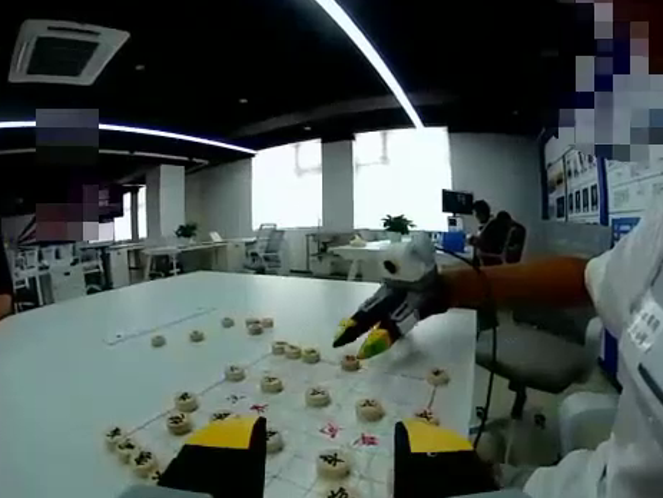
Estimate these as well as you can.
Prompt: Distance, pixel column 471, row 218 to pixel column 191, row 171? Measure in m. A rough figure will do. Number only.
Response: 6.1

Prompt: Distance, pixel column 295, row 329 to pixel column 375, row 254? Measure in m. A rough figure will do. Number only.
Response: 1.9

Prompt: Distance, pixel column 132, row 358 to pixel column 205, row 414? Measure in m. A rough figure will do. Number only.
Response: 0.2

Prompt: How far from the camera would you say pixel column 205, row 414 is? Measure in m. A rough figure will do. Number only.
Response: 0.3

Prompt: What's the camera's distance to pixel column 509, row 145? Measure in m. A rough figure will do. Number only.
Response: 3.9

Prompt: From the camera's point of view, which is nearer: pixel column 375, row 254 or pixel column 191, row 171?
Response: pixel column 375, row 254

Prompt: Please compare pixel column 471, row 218 and pixel column 132, row 358 and say which is nearer to the camera.
Response: pixel column 132, row 358

